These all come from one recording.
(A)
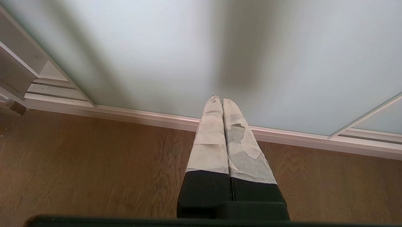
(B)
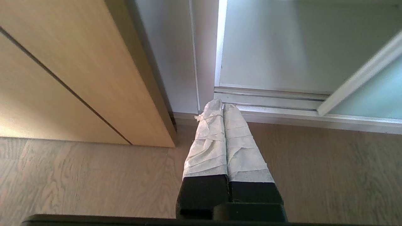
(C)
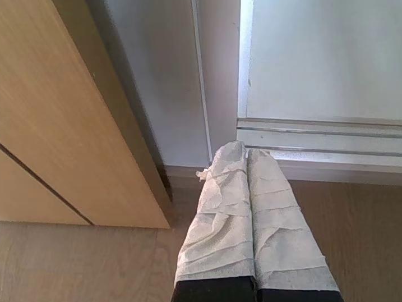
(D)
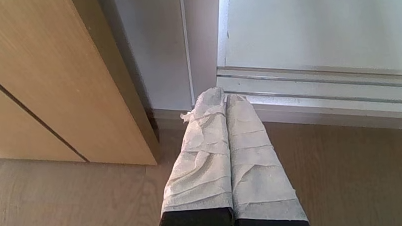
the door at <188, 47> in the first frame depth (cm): 40.3
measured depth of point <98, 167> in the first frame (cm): 71.7
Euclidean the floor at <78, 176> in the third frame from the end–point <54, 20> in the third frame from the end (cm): 60.3
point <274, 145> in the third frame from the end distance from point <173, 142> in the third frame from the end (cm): 36.8
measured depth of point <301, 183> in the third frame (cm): 78.6
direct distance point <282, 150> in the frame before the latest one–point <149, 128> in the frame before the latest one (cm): 28.7
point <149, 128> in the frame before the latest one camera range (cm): 61.2
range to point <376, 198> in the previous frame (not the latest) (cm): 76.4
